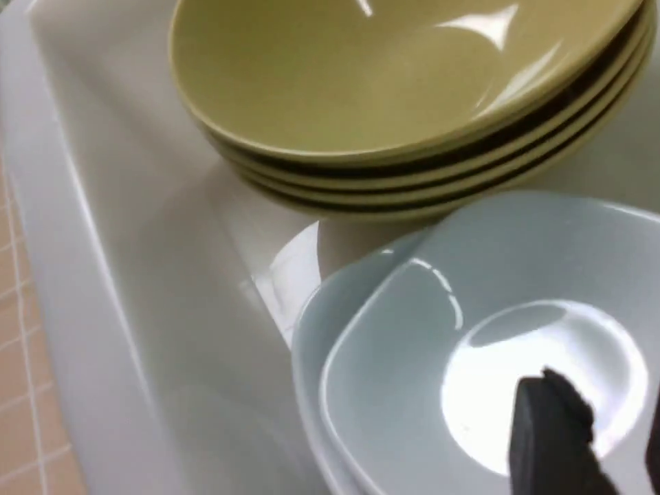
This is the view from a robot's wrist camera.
From the viewpoint of this photo, the plates near column 416, row 344 are twenty-six centimetres away.
Seen from the camera, the stacked yellow bowls near column 403, row 76 lie at a depth of thirty-five centimetres.
The camera's distance to the spot at pixel column 365, row 23 comes out to thirty-seven centimetres.
